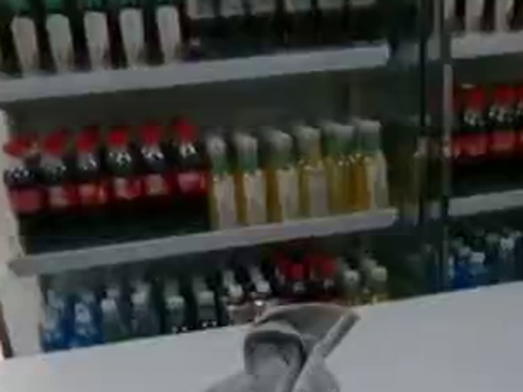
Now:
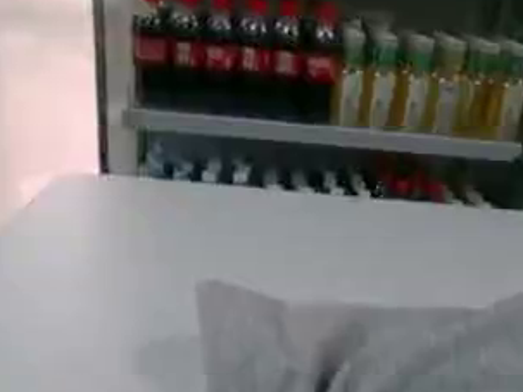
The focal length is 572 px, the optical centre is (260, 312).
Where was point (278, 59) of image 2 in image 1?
[149, 183]
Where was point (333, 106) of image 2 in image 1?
[212, 213]
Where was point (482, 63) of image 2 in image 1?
[339, 145]
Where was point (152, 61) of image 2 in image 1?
[28, 210]
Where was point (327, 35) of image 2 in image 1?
[189, 151]
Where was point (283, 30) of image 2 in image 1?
[148, 155]
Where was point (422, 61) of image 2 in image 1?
[284, 155]
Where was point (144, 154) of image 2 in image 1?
[45, 293]
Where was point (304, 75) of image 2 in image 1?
[177, 191]
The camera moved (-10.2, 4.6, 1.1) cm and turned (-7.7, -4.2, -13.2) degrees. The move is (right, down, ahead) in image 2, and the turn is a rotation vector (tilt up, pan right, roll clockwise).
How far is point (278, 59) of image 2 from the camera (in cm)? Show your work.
Match in image 1: (149, 183)
Lens distortion: small
Corrected for the turn = (149, 183) rotated by (7.7, 4.2, 13.2) degrees = (230, 83)
Parallax in x = 230 − 278 = -48 px
Pixels from centre = 230 − 260 = -30 px
Depth = (focal length × move right − pixels from centre × move ahead) ÷ parallax = (572 × (-10.2) − (-30) × 1.1) ÷ (-48) = (-5834.4 − (-33)) ÷ (-48) = -5801.4 ÷ (-48) = 120.9 cm
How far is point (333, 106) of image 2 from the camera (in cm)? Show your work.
Match in image 1: (212, 213)
Lens distortion: small
Corrected for the turn = (212, 213) rotated by (7.7, 4.2, 13.2) degrees = (286, 129)
Parallax in x = 286 − 333 = -47 px
Pixels from centre = 286 − 260 = 26 px
Depth = (focal length × move right − pixels from centre × move ahead) ÷ parallax = (572 × (-10.2) − 26 × 1.1) ÷ (-47) = (-5834.4 − 28.6) ÷ (-47) = -5863 ÷ (-47) = 124.7 cm
